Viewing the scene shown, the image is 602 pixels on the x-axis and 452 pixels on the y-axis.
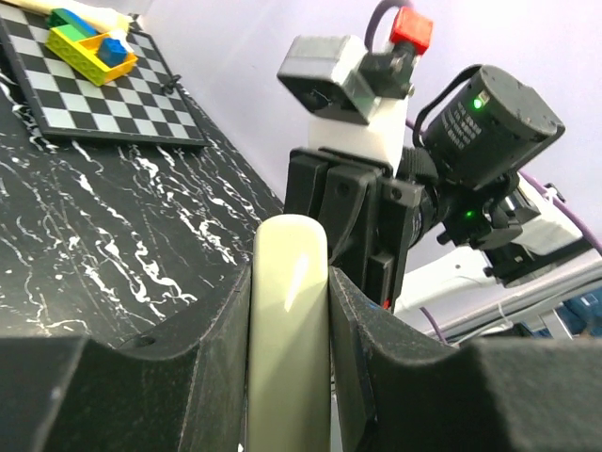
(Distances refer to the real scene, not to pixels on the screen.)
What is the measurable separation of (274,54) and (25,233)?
1.910 ft

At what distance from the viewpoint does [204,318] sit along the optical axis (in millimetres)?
90

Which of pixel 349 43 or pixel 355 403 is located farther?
pixel 349 43

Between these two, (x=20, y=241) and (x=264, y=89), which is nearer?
(x=20, y=241)

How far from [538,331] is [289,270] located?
2.792 ft

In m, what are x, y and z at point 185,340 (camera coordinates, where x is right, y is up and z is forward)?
(-0.022, -0.023, 0.075)

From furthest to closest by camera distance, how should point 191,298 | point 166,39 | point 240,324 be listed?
point 166,39
point 191,298
point 240,324

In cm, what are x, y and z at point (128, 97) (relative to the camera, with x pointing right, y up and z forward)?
(-29.9, 23.7, 66.0)

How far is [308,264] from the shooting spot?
0.131 m

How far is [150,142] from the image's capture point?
25.45 inches

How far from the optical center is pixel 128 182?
586mm

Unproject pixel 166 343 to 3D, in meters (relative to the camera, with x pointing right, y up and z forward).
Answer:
(-0.026, -0.023, 0.073)

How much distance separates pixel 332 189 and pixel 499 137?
0.102 meters

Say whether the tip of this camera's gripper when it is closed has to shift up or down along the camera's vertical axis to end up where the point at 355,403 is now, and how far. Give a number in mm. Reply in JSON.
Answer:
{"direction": "down", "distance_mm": 16}

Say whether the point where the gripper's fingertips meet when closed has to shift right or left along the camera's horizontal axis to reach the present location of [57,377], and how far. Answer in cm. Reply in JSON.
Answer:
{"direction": "left", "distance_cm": 2.1}

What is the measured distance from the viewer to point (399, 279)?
0.217 meters

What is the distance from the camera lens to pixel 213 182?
73.3 cm

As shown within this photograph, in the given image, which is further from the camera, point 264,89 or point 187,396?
point 264,89

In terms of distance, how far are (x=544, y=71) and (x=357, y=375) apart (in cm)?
73.7

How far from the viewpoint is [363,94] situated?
17.6 cm

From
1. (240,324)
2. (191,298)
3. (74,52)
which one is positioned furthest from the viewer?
(74,52)

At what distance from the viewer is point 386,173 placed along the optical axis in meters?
0.193

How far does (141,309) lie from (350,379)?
46.6cm

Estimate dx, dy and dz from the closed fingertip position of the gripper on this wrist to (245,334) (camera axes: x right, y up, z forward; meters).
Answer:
(-0.015, -0.018, -0.024)

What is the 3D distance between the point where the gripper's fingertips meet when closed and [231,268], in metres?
0.507

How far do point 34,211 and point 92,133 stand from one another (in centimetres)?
16.3

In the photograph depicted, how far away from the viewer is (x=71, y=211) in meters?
0.492
